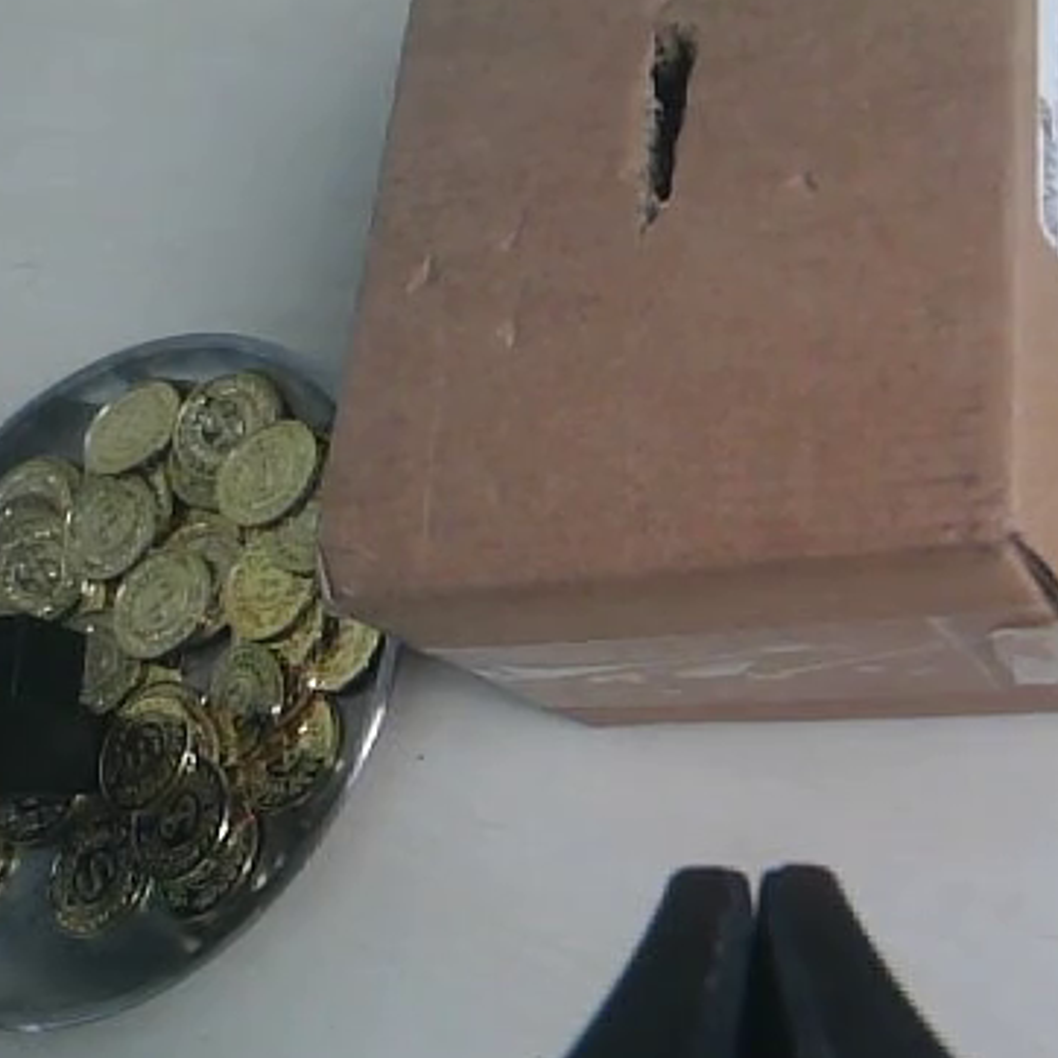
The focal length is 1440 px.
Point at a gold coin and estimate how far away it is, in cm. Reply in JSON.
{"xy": [130, 428], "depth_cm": 44.7}
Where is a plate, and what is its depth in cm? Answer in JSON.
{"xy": [1, 965], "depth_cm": 40.2}
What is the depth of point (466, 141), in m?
0.296
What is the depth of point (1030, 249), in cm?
24.5
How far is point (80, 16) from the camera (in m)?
0.567
